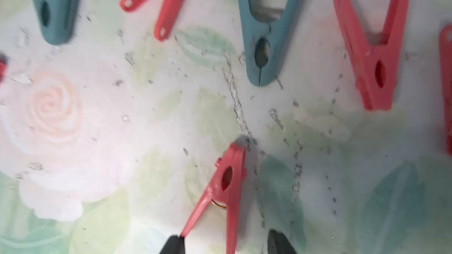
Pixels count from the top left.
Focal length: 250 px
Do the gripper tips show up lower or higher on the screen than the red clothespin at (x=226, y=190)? Lower.
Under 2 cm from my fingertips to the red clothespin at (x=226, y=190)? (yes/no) No.
